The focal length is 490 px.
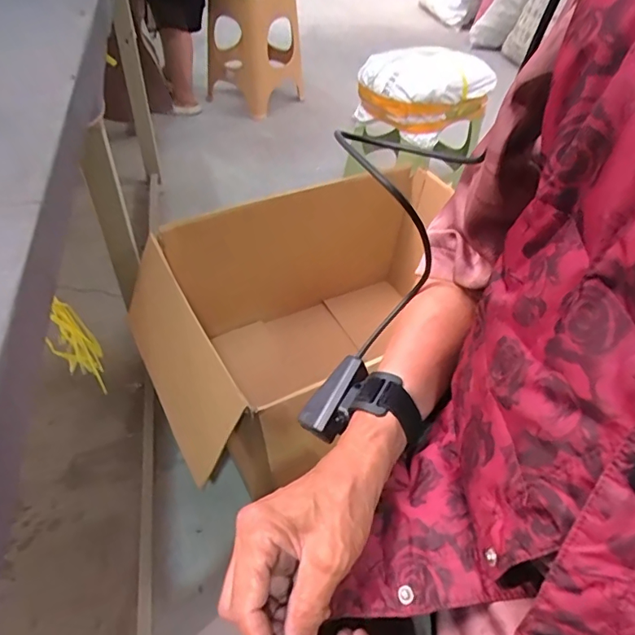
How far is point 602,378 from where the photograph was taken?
0.20 m

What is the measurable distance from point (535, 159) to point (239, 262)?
0.93m

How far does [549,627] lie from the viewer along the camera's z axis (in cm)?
21.8

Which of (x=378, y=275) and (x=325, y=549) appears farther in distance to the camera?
(x=378, y=275)

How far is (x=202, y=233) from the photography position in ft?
3.38

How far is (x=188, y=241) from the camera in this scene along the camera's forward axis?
1.02 m

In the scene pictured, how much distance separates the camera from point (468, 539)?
301mm

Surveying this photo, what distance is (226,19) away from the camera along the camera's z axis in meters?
2.50

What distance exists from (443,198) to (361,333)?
1.480 ft

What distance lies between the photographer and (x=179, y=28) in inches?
89.22

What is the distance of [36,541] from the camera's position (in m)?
0.91

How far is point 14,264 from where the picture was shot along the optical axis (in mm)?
398

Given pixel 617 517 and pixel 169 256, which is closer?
pixel 617 517

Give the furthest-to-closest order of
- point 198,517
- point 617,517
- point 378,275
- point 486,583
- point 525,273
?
point 378,275
point 198,517
point 486,583
point 525,273
point 617,517

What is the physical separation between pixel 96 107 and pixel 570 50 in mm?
751

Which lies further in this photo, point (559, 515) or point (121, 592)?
point (121, 592)

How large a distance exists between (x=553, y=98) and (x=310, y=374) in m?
1.24

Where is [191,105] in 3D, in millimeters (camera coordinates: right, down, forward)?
(-610, -1028, 2391)

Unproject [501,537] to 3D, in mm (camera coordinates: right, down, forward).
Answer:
(92, 110, 245)

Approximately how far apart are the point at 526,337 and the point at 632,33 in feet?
0.44

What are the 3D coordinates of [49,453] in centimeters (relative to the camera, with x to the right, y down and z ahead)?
(-55.7, 28.1, 102.4)

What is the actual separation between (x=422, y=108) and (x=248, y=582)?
140.4 cm

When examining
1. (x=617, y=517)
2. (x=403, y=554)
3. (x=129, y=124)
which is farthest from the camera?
(x=129, y=124)
